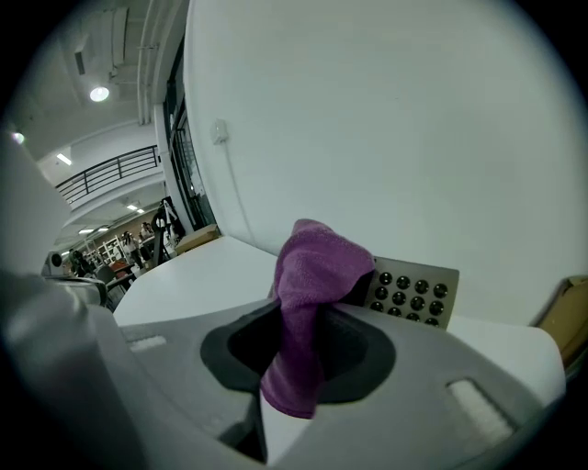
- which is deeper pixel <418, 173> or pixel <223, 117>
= pixel <223, 117>
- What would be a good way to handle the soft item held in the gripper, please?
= Grip firmly, avoiding snags.
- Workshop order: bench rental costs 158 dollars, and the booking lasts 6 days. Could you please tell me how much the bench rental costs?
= 158 dollars
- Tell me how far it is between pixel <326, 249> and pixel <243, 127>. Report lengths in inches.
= 21
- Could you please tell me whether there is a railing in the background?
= Yes, there is a dark railing on the upper level in the background.
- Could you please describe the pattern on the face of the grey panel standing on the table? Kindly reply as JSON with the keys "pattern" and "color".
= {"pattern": "rows of round spots", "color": "black"}
